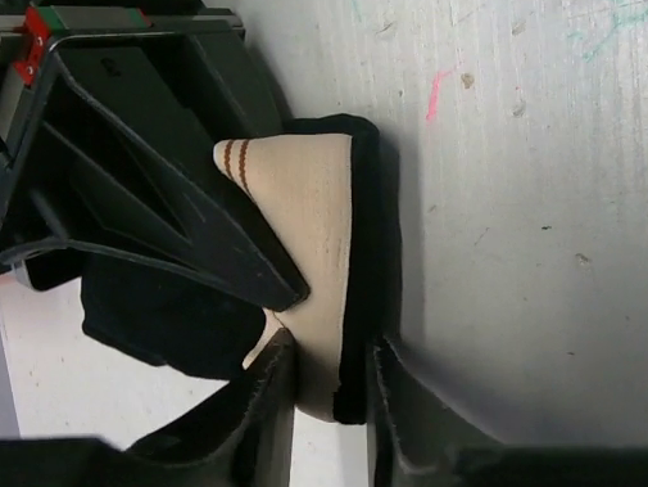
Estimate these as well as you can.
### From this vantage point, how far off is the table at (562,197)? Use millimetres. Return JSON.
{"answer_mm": 107}

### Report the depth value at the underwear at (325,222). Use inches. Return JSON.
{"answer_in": 4.8}

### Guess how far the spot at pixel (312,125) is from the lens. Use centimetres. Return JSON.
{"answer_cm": 14.8}

